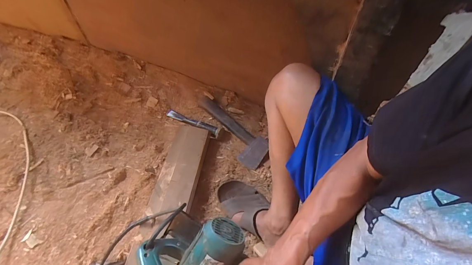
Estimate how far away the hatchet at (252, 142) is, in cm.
87.2
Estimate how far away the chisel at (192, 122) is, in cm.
90.2
